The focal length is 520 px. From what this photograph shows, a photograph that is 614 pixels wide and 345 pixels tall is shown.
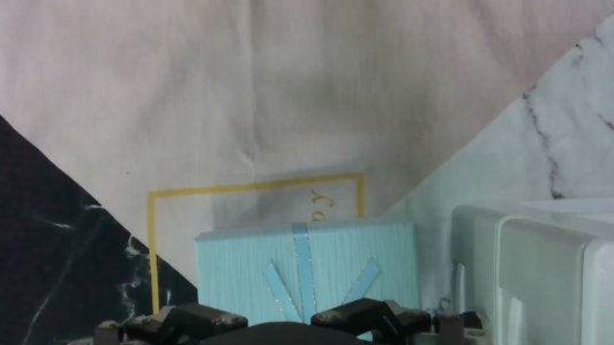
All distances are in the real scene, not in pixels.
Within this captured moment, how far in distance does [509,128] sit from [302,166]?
0.170m

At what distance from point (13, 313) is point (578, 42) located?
505mm

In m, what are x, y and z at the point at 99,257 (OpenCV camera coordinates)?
(-0.166, 0.069, 0.416)

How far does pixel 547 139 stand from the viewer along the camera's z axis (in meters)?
0.432

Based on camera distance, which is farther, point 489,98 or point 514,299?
point 489,98

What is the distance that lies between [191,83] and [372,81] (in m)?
0.147

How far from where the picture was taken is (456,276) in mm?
410

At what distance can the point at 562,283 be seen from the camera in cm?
25.7

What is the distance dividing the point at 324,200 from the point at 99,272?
19.0cm

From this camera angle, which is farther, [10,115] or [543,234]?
[10,115]

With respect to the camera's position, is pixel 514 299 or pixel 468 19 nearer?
pixel 514 299

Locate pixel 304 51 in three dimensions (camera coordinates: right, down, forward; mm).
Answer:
(-2, -99, 422)

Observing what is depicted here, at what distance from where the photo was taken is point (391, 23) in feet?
1.394

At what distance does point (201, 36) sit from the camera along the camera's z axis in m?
0.417

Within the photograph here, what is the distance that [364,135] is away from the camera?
425 mm

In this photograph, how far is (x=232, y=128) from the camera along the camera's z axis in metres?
0.419

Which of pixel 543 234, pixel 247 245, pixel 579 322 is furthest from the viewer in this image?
pixel 247 245

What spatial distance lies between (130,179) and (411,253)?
8.88 inches

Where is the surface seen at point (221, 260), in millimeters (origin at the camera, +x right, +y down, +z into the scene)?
(-58, 59, 353)

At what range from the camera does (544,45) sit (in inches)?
16.93

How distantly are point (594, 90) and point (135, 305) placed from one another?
0.410 meters

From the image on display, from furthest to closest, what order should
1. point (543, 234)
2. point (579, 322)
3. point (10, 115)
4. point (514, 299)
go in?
point (10, 115) > point (514, 299) > point (543, 234) > point (579, 322)

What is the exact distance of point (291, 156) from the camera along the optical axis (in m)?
0.422
